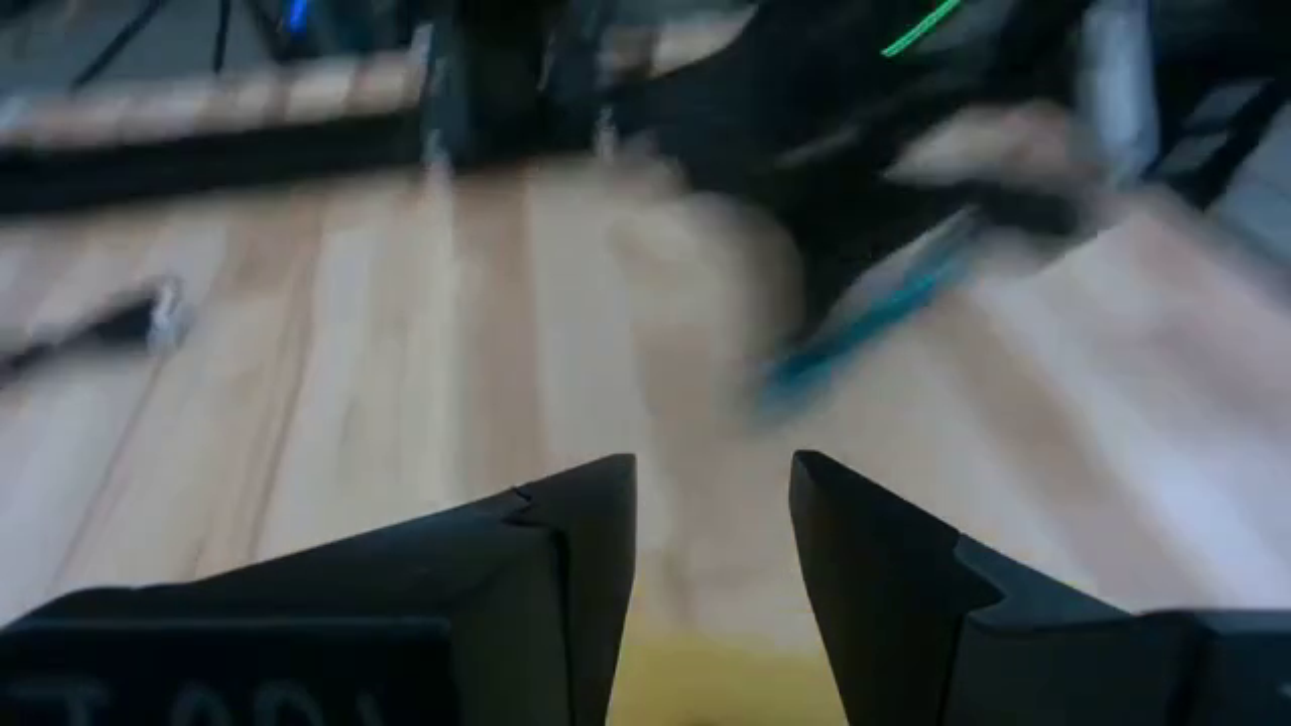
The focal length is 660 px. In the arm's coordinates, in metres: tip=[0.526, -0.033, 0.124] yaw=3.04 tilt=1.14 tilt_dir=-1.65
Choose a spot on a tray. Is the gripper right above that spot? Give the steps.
Tray: at (705, 682)
Where the gripper would land: below the image
Offset right in the image ≈ 0.001 m
Offset up in the image ≈ 0.014 m
Image right, in the arm's axes = (cos(yaw), sin(yaw)) = (cos(3.04), sin(3.04)) = (-0.995, 0.101)
Image up, in the arm's axes = (-sin(yaw), cos(yaw)) = (-0.101, -0.995)
Move = offset right * image right + offset up * image up = 0.001 * (-0.995, 0.101) + 0.014 * (-0.101, -0.995) = (-0.002, -0.014) m
New position = tip + move = (0.526, -0.033) + (-0.002, -0.014) = (0.524, -0.047) m
Distance to move = sqrt((-0.002)^2 + (-0.014)^2) = 0.014 m
Lined up (within 0.02 m)? 0.014 < 0.02, so yes
